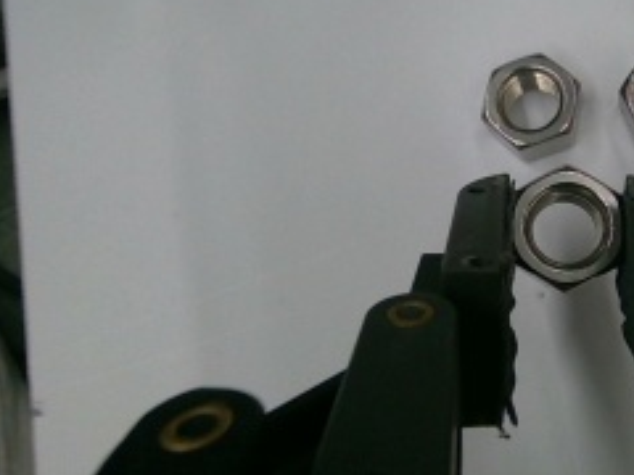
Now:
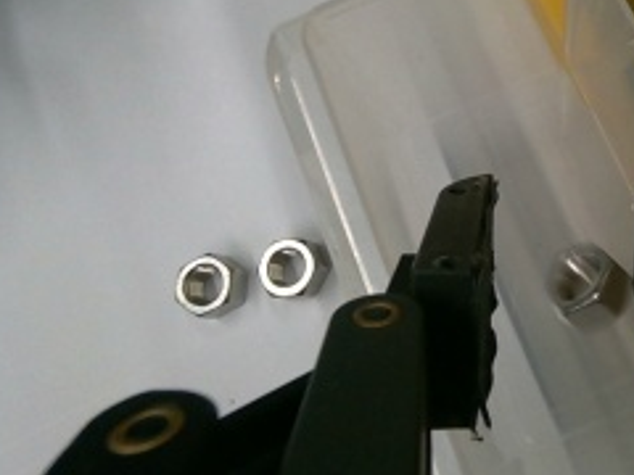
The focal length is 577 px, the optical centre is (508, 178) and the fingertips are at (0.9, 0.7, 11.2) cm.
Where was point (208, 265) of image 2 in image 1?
[543, 71]
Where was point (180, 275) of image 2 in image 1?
[495, 81]
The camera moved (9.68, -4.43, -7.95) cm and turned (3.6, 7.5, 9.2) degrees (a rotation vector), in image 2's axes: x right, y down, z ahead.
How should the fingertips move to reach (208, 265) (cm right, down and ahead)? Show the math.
Match in image 1: (543, 71)
Lens distortion: small
With the camera's turn undone = (543, 71) rotated by (-3.6, -7.5, -9.2) degrees = (453, 110)
Shift in x = 453 - 208 = 245 px
Pixels from centre = 453 - 508 = -55 px
Depth = (focal length · move right - pixels from centre · move ahead) / shift = (577 · 9.68 - (-55) · (-7.95)) / 245 = (5585.36 - 437.25) / 245 = 5148.11 / 245 = 21.0 cm
Right of the camera = (x - centre x) · depth / focal length = (208 - 508) · 21.0 / 577 = -10.9 cm
Down from the camera = (y - centre y) · depth / focal length = (265 - 178) · 21.0 / 577 = 3.2 cm
From the fingertips = (right, down, depth) - fingertips = (-10.9, 3.2, 21.0) - (0.9, 0.7, 11.2) = (-11.8, 2.5, 9.8) cm
If I closed now, would that point be between the fingertips? no
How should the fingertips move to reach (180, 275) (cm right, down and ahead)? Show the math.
Match in image 1: (495, 81)
Lens distortion: small
With the camera's turn undone = (495, 81) rotated by (-3.6, -7.5, -9.2) degrees = (407, 126)
Shift in x = 407 - 180 = 227 px
Pixels from centre = 407 - 508 = -101 px
Depth = (focal length · move right - pixels from centre · move ahead) / shift = (577 · 9.68 - (-101) · (-7.95)) / 227 = (5585.36 - 802.95) / 227 = 4782.41 / 227 = 21.1 cm
Right of the camera = (x - centre x) · depth / focal length = (180 - 508) · 21.1 / 577 = -12.0 cm
Down from the camera = (y - centre y) · depth / focal length = (275 - 178) · 21.1 / 577 = 3.5 cm
From the fingertips = (right, down, depth) - fingertips = (-12.0, 3.5, 21.1) - (0.9, 0.7, 11.2) = (-12.9, 2.8, 9.9) cm
If I closed now, would that point be between the fingertips? no
